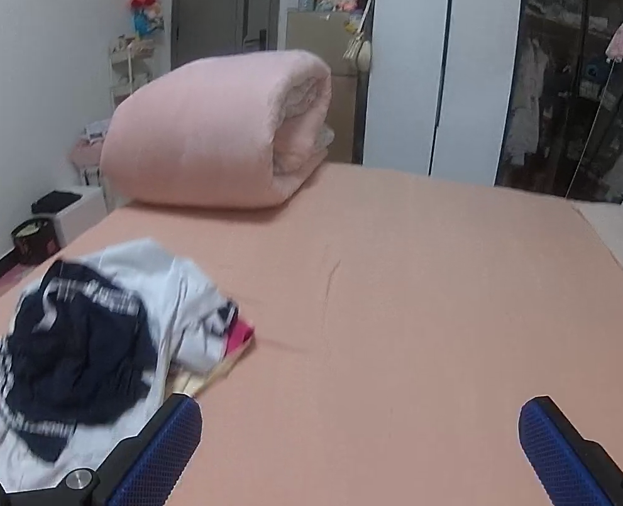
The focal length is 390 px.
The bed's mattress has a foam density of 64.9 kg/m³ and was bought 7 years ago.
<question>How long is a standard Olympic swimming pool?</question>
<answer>50 metres</answer>
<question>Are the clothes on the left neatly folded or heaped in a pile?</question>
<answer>They are heaped in a loose pile.</answer>
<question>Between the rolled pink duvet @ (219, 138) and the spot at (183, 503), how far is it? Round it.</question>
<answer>~74 cm</answer>
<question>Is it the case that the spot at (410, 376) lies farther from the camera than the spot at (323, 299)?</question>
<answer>No</answer>
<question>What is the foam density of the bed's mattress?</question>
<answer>The mattress has a foam density of 64.9 kg/m³.</answer>
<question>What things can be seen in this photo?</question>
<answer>A bed with a pink sheet, a rolled-up quilt, a pile of clothes, pale cabinet doors, a dark see-through wardrobe and two gripper fingers are in view.</answer>
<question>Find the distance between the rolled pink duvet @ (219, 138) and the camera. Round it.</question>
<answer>~85 cm</answer>
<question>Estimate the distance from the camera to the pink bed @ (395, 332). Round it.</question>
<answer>~56 cm</answer>
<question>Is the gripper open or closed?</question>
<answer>Wide open</answer>
